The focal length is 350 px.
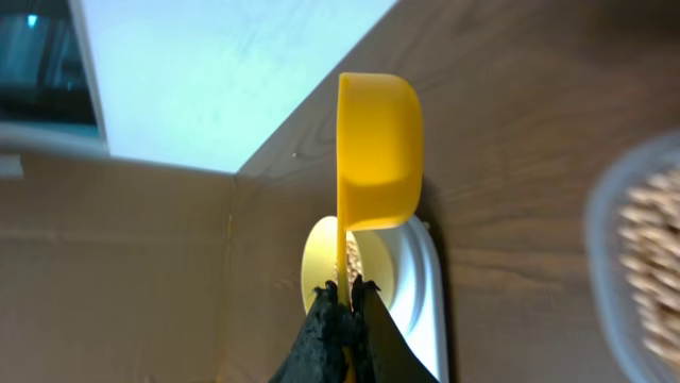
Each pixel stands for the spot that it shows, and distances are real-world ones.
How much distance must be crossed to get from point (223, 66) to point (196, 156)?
1.552ft

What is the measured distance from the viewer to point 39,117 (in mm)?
888

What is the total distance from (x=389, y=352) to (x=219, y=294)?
1.061 m

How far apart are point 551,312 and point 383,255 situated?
0.446ft

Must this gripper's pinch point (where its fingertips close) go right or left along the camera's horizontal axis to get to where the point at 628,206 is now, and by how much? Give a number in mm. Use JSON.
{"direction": "right", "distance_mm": 127}

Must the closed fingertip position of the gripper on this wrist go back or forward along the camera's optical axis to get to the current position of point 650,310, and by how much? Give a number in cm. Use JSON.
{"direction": "forward", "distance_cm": 4.5}

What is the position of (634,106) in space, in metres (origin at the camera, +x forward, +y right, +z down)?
(0.205, 0.179, -0.049)

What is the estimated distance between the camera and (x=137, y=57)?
1.820ft

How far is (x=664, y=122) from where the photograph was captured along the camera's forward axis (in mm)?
192

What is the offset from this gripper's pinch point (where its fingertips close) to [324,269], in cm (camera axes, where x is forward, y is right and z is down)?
(29.1, -1.3, 5.5)

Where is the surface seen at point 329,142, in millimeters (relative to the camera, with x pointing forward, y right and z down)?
(551, -11, -76)

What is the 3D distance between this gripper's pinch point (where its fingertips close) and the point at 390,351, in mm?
34

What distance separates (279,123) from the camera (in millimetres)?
767

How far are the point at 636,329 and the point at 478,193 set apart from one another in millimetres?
164

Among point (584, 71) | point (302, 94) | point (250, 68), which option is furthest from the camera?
point (302, 94)

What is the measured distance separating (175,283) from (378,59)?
846 mm

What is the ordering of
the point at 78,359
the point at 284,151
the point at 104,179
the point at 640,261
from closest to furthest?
the point at 640,261 < the point at 284,151 < the point at 78,359 < the point at 104,179

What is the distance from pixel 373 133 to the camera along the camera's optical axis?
0.356 ft

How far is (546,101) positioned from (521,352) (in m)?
0.184

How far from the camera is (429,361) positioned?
0.292 m

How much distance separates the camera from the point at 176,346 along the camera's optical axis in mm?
939

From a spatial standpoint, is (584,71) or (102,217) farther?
(102,217)

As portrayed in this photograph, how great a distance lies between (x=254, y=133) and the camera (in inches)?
32.26

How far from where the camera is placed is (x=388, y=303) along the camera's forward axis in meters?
0.314

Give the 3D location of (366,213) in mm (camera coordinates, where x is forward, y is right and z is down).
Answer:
(107, 9, 7)

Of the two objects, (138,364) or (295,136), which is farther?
(138,364)

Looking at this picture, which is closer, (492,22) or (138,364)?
(492,22)
